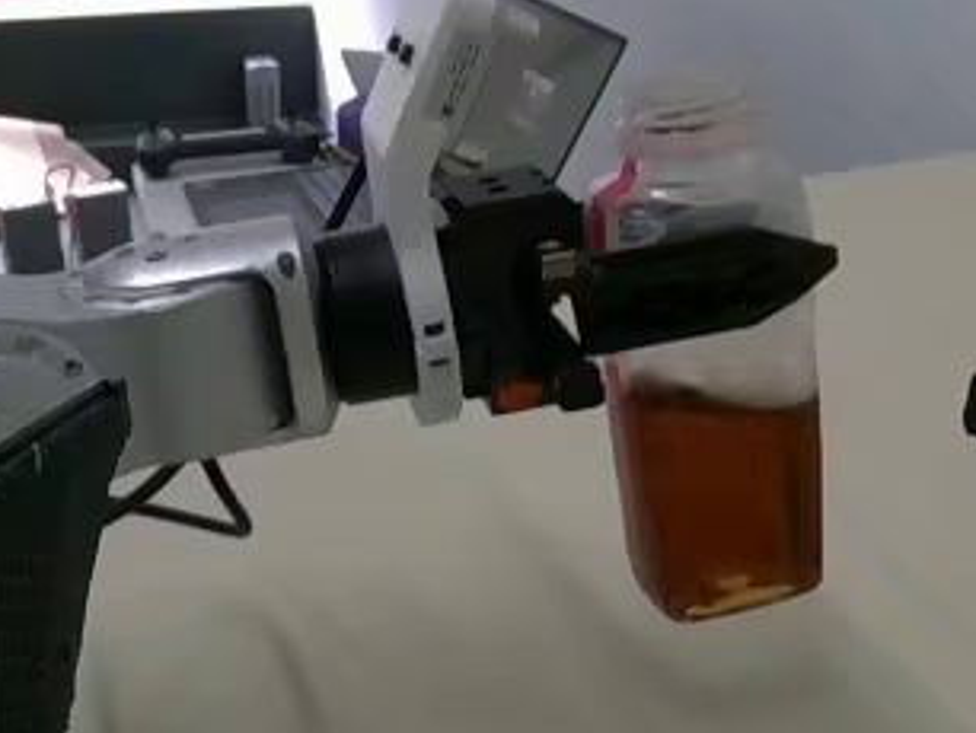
The drink near (719, 476) is roughly 57 mm across.
Measured from the camera, the laptop near (521, 90) is 306 mm away.
